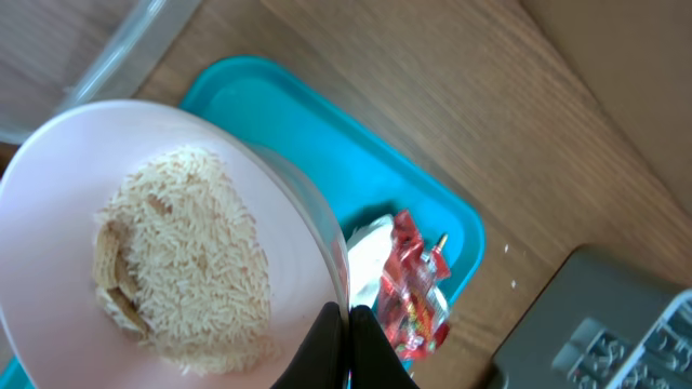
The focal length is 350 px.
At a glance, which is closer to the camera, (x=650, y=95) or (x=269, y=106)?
(x=269, y=106)

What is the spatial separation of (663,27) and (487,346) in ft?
1.084

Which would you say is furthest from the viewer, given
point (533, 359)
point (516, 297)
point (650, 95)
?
point (516, 297)

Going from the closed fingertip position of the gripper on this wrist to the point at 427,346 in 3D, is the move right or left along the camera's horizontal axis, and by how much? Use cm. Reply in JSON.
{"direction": "right", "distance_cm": 7.2}

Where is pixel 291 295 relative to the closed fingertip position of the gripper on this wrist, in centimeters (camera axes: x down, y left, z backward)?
(0.6, 2.1, -4.5)

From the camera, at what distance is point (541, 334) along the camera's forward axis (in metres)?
0.365

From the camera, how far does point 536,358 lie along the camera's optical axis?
0.356 m

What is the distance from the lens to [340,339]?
0.076m

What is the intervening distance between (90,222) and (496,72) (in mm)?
337

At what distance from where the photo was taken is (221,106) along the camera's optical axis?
0.282 meters

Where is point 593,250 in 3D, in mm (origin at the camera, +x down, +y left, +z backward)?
(60, -272, -385)

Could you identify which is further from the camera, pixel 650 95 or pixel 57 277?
pixel 650 95

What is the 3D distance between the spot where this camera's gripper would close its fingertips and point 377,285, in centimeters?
19.4

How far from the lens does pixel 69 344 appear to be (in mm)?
125

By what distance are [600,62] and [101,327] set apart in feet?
1.364

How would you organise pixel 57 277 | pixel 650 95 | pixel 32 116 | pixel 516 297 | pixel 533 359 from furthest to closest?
pixel 516 297
pixel 533 359
pixel 650 95
pixel 32 116
pixel 57 277

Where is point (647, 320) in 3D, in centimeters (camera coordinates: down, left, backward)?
(10.8, -25.9, -30.1)

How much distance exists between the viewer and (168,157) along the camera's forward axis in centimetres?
13.5

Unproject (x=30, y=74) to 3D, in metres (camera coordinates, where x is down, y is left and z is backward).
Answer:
(-0.088, 0.229, -0.252)

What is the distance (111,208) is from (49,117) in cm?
19.0

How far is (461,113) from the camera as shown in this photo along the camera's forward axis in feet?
1.087

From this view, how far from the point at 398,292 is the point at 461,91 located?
192 millimetres

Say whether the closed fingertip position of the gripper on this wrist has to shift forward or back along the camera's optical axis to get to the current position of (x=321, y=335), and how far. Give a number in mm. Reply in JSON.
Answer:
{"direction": "back", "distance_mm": 22}

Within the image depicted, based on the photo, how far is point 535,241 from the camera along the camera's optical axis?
379 mm

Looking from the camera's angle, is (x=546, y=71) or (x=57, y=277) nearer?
(x=57, y=277)

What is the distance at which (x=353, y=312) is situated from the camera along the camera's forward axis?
0.087m

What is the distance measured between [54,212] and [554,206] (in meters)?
0.413
